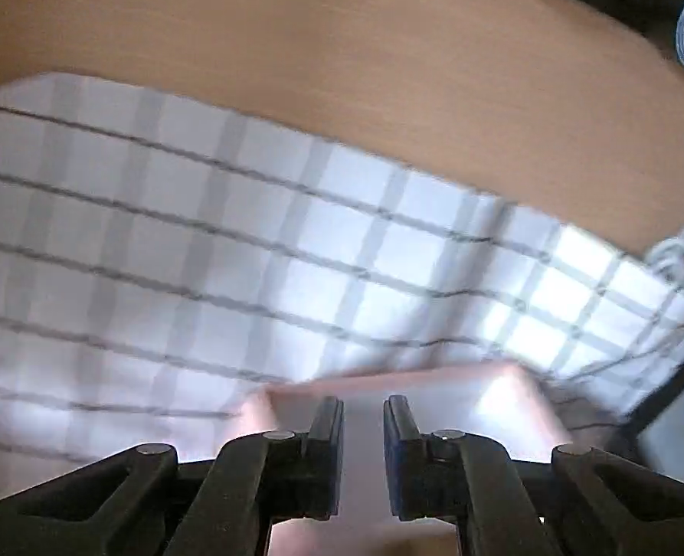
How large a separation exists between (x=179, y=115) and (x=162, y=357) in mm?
131

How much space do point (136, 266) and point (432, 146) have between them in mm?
178

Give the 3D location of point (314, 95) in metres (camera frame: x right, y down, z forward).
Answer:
(-0.015, -0.096, 0.290)

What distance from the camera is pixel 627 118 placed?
1.043 feet

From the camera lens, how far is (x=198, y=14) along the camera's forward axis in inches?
9.96

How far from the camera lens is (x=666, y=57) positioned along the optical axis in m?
0.289

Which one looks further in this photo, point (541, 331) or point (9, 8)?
point (541, 331)

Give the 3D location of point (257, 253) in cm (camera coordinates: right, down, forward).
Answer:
(-4.7, -1.3, 32.0)

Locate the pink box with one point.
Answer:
(417, 397)

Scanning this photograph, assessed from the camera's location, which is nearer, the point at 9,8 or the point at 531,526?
the point at 531,526

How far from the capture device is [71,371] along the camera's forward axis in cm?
28.3

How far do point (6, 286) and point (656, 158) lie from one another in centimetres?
40.8

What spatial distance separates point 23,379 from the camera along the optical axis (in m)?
0.272

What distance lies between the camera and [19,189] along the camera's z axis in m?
0.275

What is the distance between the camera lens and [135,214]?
0.972ft

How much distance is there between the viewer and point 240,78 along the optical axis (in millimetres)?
279

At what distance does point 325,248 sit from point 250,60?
114 millimetres

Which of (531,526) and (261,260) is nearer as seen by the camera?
(531,526)
